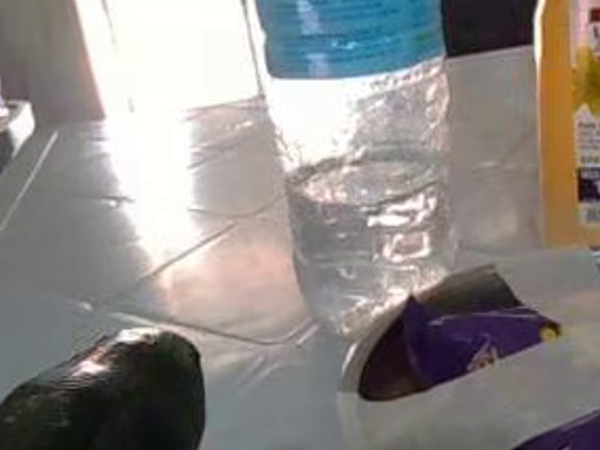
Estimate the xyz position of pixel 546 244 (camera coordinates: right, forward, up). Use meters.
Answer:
(0.102, 0.352, -0.007)

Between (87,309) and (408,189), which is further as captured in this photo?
(87,309)

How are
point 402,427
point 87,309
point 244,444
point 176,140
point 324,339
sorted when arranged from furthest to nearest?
point 176,140 > point 87,309 > point 324,339 > point 244,444 > point 402,427

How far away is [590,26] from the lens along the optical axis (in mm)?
303

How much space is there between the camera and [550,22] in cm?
31.5

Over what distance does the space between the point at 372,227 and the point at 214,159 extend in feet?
1.096

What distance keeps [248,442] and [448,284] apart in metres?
0.081

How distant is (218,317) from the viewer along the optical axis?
370 mm

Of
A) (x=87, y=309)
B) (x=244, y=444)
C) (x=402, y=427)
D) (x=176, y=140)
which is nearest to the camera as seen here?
(x=402, y=427)

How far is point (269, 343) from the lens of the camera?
13.38 inches

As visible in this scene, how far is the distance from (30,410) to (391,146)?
227 millimetres

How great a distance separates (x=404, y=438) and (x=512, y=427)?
25mm

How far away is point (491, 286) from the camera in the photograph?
0.888 feet

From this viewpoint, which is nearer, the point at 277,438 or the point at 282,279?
the point at 277,438

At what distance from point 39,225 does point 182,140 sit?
170mm

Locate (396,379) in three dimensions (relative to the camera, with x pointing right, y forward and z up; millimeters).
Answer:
(26, 235, -42)

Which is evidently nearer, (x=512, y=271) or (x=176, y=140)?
(x=512, y=271)

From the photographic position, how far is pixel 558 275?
26.3cm

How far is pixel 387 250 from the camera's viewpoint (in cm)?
30.5

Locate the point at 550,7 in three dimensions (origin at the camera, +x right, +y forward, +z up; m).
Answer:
(0.091, 0.314, 0.079)

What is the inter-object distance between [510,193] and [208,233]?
0.163 meters

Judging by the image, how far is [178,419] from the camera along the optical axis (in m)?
0.092

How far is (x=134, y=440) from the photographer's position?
0.080 m
